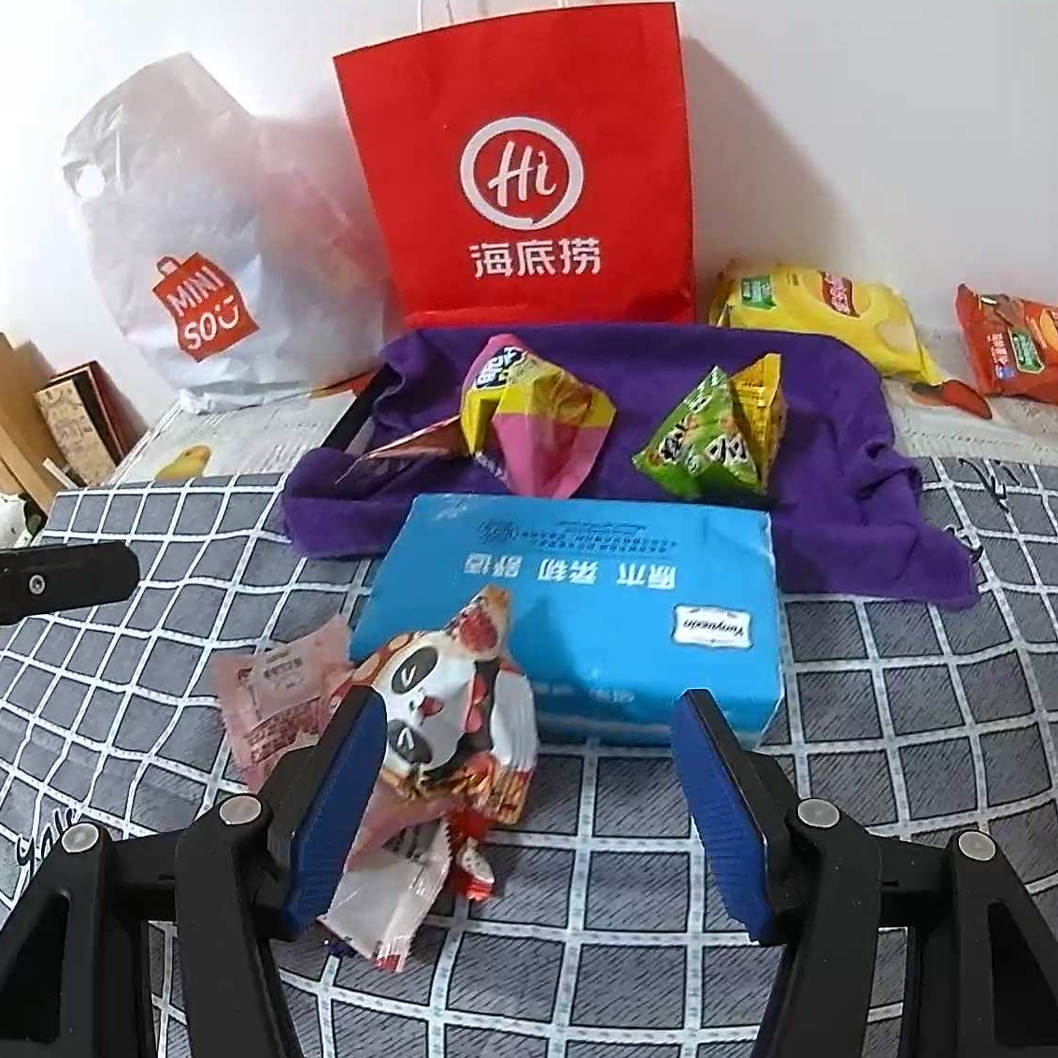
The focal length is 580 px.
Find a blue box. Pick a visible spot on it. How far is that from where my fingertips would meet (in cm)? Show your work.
Where the fingertips would meet: at (534, 711), depth ≈ 12.9 cm
Blue box: at (639, 605), depth ≈ 19.6 cm
Ahead = object depth − fingertip depth = 19.6 − 12.9 = 6.7 cm
Right of the fingertips ≈ 3.7 cm
Down from the fingertips ≈ -1.8 cm
Total distance = √(ahead² + right² + down²) = √(6.7² + 3.7² + (-1.8)²) = 7.9 cm
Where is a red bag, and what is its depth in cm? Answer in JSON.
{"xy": [525, 149], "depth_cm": 31.0}
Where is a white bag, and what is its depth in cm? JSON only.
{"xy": [250, 292], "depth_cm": 37.5}
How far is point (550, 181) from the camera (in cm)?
32.5
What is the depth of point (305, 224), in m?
0.37
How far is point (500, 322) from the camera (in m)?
0.42
